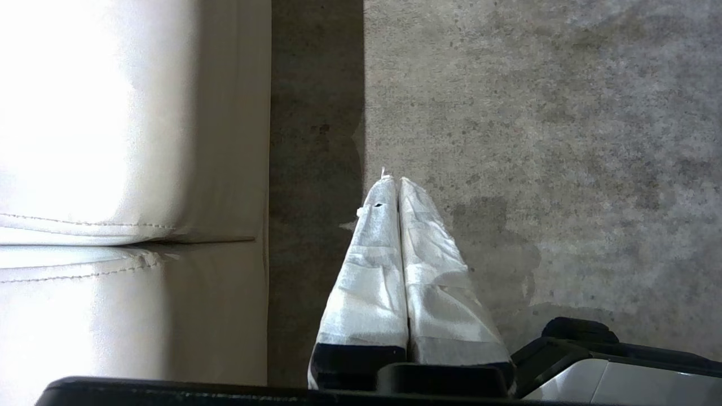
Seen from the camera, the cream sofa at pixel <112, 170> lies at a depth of 196 mm.
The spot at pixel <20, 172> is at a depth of 191 mm.
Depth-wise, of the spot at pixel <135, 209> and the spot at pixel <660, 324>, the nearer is the spot at pixel <135, 209>.
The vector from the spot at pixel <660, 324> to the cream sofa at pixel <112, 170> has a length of 780 mm.
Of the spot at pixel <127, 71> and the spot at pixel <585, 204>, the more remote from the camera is the spot at pixel <585, 204>.
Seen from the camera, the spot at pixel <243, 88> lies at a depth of 322 mm.
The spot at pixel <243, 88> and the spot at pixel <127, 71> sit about 129 mm from each other.
